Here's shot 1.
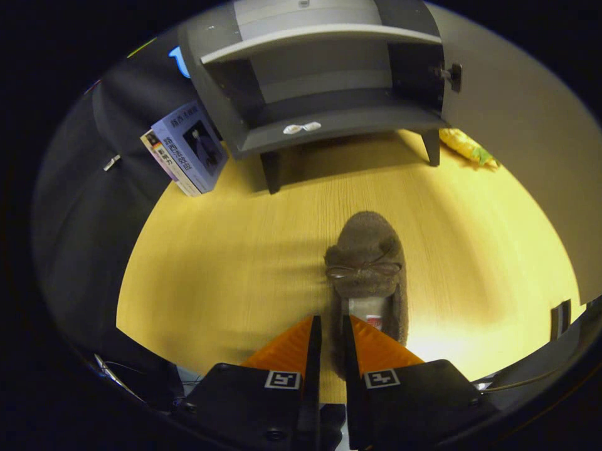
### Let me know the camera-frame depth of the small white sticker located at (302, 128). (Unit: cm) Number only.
28.2

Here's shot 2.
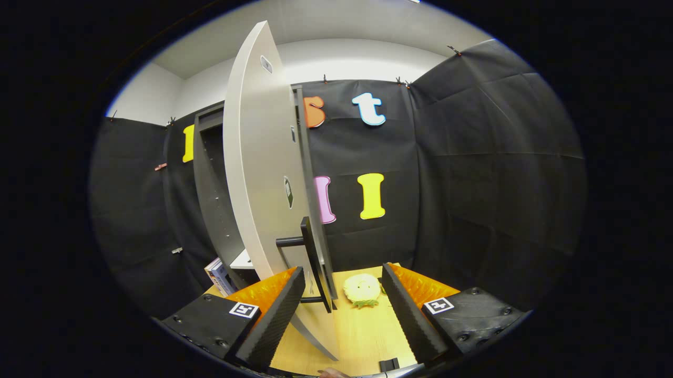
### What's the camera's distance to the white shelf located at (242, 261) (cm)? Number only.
51.1

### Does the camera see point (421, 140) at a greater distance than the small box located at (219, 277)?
Yes

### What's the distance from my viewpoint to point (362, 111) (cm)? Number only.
93.8

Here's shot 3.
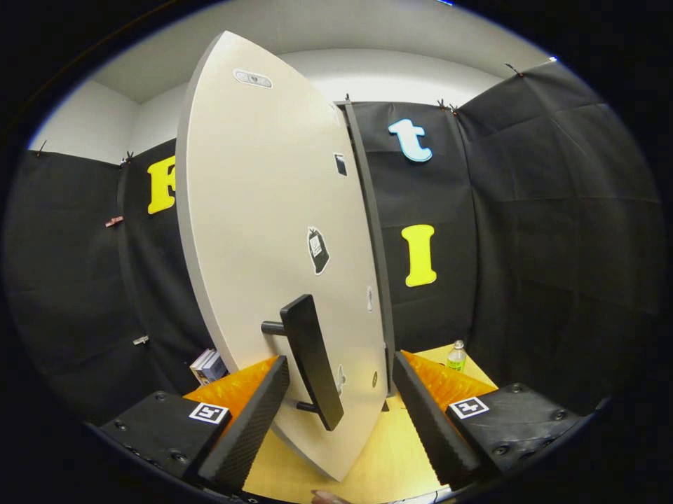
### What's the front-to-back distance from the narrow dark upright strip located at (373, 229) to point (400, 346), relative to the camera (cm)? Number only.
62.7

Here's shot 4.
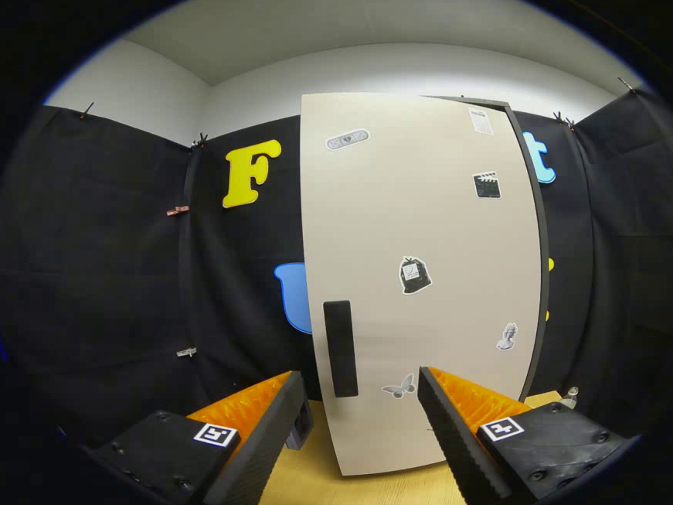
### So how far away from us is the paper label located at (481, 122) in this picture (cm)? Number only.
30.9

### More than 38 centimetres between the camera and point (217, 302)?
Yes

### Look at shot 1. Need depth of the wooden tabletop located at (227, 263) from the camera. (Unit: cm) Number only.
31.7

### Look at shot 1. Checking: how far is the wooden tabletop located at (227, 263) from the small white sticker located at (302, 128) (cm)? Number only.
26.8

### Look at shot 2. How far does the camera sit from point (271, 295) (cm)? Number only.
9.0

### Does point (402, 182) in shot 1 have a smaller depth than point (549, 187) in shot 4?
Yes

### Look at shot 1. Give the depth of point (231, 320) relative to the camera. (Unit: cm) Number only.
25.8

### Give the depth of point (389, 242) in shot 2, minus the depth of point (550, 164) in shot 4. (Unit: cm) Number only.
42.2

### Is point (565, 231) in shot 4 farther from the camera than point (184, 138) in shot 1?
Yes

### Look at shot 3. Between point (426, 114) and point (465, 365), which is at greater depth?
point (426, 114)

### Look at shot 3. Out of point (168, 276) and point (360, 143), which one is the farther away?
point (168, 276)

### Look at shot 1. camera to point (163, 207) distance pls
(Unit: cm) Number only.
49.1

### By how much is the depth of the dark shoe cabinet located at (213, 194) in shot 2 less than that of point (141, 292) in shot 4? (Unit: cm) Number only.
22.0

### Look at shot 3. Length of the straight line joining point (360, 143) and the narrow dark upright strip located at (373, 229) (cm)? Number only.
21.2

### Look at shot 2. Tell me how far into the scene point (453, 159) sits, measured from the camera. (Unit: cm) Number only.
76.4

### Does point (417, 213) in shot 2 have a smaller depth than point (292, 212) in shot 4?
No

